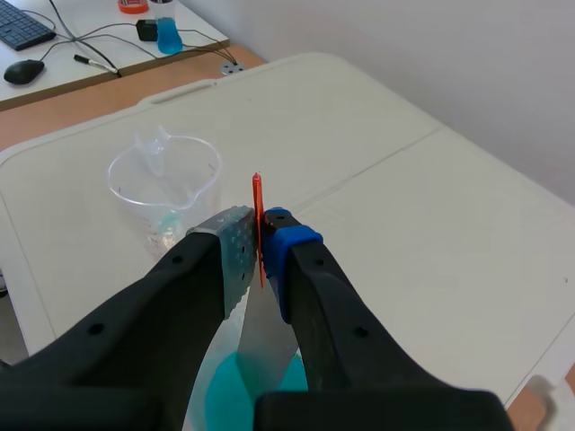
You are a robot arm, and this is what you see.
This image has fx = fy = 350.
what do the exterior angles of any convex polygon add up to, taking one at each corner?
they always add up to 360 degrees.

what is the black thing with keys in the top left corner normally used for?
it's a keyboard, used for typing on a computer.

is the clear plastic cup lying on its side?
no, it's upright

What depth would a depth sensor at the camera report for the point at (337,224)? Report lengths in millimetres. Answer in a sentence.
The camera sees the point at (337,224) at a depth of 386 mm.

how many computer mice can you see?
just one

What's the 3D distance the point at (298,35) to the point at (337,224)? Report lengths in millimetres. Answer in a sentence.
A straight line from the point at (298,35) to the point at (337,224) would be 652 mm long.

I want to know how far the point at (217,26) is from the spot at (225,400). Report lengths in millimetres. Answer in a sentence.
The vector from the point at (217,26) to the spot at (225,400) has a length of 1152 mm.

